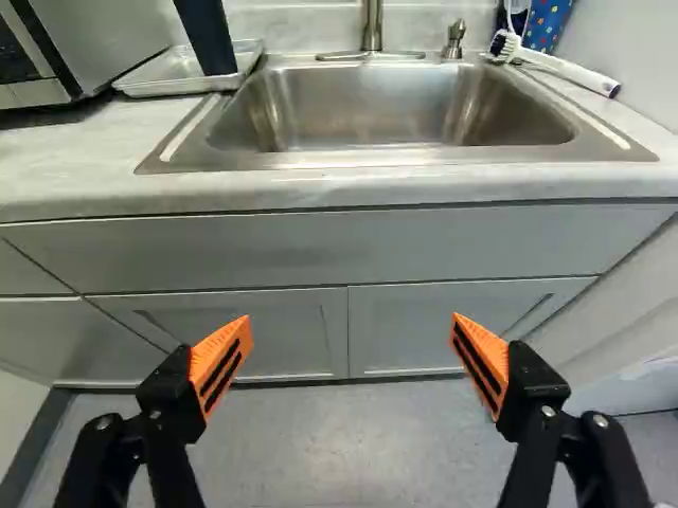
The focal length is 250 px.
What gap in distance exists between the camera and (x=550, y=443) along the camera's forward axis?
3.61 inches

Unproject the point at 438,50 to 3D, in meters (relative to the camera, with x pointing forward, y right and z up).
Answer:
(0.657, 0.234, 0.561)

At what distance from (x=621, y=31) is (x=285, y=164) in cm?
64.4

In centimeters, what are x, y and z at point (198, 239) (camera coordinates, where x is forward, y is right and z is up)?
(33.1, -19.6, 3.1)

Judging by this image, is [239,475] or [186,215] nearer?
[186,215]

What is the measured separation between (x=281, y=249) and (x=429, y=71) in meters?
0.57

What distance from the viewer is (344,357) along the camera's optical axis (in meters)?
0.74

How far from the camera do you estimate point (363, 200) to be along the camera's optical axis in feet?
0.97

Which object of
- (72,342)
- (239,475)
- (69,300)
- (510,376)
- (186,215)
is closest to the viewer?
(510,376)

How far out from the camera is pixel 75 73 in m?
0.37

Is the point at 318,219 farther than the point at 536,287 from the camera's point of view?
No

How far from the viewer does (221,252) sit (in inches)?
13.90

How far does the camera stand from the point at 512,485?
0.08m

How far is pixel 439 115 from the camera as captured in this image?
65.4cm

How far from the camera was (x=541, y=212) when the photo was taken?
1.053 ft

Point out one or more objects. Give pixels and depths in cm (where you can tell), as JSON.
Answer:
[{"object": "tray", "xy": [162, 74]}, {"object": "dark cup", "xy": [207, 36], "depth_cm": 45.2}]

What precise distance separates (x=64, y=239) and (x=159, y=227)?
139mm

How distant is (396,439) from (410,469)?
8.7 cm
